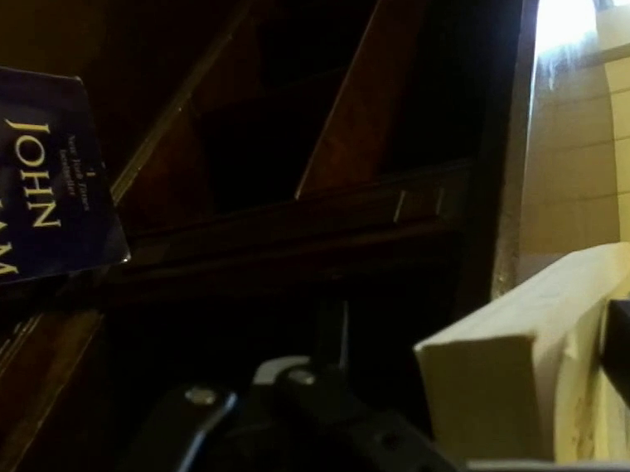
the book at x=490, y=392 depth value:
5.0 in
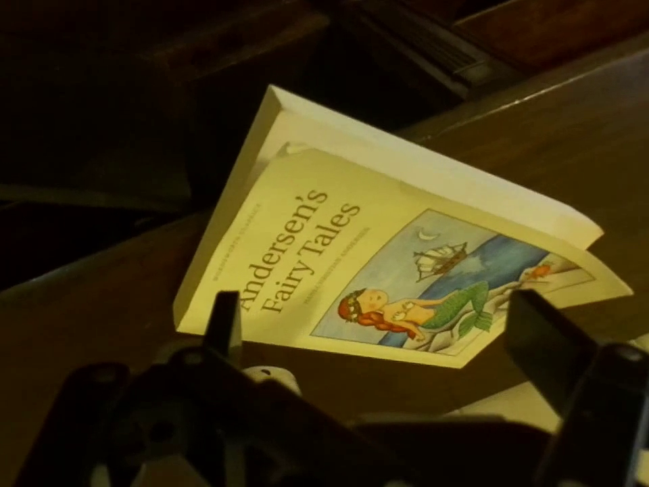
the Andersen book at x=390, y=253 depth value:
9.5 in
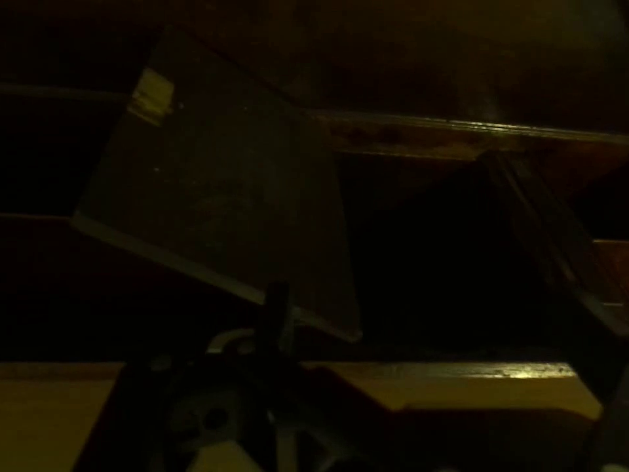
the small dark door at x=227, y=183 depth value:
10.6 in
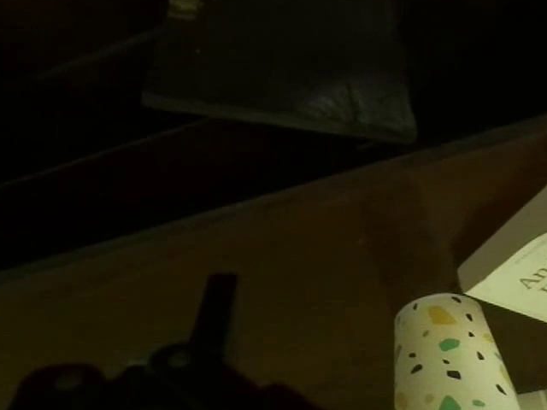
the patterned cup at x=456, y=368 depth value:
13.9 in
